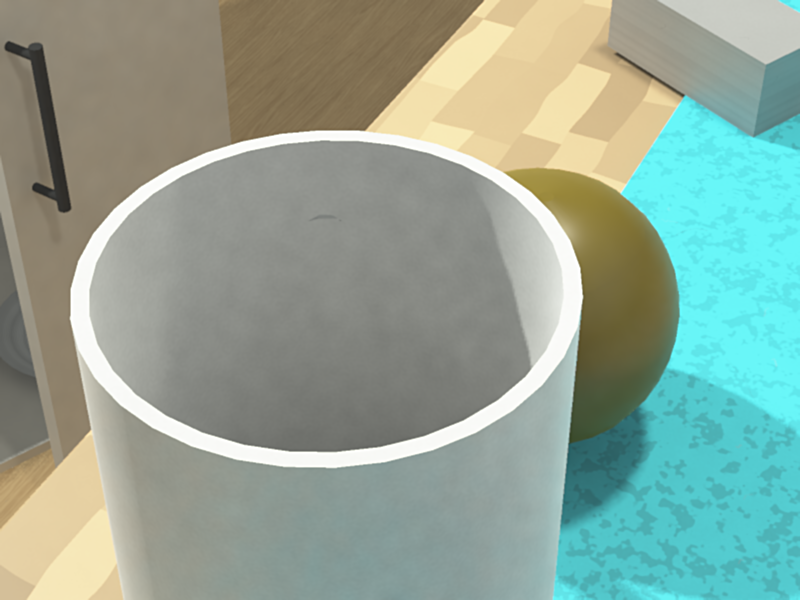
Query: Between the mug at pixel (330, 354) and the point at (520, 177), what's the distance? Round it.
Result: 7 cm.
Query: How far is the point at (222, 88) from the point at (430, 592)? Round it.
Result: 126 cm.
Query: How far does the point at (64, 81) lie from the point of view of this shot? Round it.
Result: 129 cm.
Query: For the log: distance between the point at (255, 189) and the point at (485, 499)? Round it.
Result: 8 cm.
